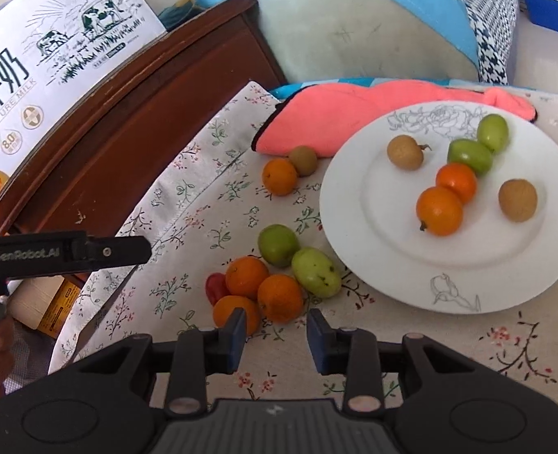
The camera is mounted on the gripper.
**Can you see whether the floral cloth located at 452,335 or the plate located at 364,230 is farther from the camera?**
the plate

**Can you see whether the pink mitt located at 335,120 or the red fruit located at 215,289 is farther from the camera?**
the pink mitt

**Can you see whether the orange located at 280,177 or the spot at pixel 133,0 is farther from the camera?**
the spot at pixel 133,0

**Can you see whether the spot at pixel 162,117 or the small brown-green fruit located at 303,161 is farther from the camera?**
the spot at pixel 162,117

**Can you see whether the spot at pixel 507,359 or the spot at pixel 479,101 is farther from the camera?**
the spot at pixel 479,101

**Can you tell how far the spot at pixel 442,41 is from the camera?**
27.6 centimeters

